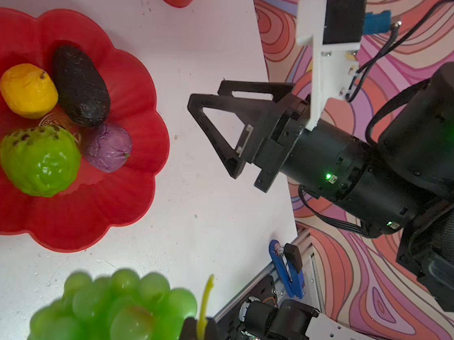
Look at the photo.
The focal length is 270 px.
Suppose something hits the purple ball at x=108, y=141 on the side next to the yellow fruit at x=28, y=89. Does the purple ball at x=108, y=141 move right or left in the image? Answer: right
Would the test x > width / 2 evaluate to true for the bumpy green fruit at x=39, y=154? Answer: no
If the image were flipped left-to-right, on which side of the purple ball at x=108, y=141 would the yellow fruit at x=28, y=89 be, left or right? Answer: right
